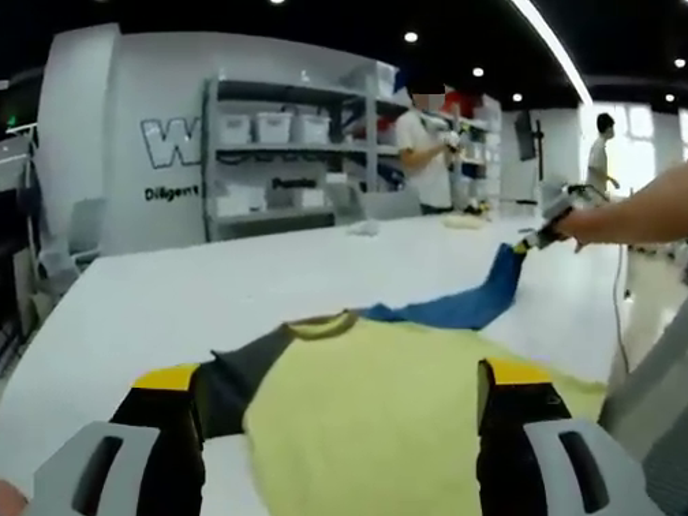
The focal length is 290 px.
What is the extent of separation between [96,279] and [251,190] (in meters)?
1.873

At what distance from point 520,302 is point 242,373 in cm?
52.1

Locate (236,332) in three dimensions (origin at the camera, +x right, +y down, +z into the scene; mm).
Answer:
(-173, 124, 441)

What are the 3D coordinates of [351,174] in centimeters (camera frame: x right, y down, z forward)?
(9.0, -98.4, 331.3)

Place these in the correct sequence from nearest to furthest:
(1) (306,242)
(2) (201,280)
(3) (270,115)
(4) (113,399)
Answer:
(4) (113,399), (2) (201,280), (1) (306,242), (3) (270,115)

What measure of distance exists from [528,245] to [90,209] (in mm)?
2397

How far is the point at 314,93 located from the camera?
2.391 m

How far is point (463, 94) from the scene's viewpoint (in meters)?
4.202

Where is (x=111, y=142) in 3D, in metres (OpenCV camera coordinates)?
(-2.061, -0.967, 1.792)

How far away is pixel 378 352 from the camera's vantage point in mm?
384

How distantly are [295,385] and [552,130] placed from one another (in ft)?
20.208

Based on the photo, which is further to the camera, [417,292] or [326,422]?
[417,292]

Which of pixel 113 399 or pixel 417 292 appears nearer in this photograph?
pixel 113 399

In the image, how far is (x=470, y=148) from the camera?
3.613 m

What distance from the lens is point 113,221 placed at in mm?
1979

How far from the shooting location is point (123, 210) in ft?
6.619

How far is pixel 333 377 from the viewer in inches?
13.18

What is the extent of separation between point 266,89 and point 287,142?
56.5cm

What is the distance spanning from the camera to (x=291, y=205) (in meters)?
2.833

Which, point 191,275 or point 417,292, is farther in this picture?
point 191,275

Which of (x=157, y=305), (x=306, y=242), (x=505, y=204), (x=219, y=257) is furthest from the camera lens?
(x=505, y=204)

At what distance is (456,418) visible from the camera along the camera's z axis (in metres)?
0.258

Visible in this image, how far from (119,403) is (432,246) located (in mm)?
961
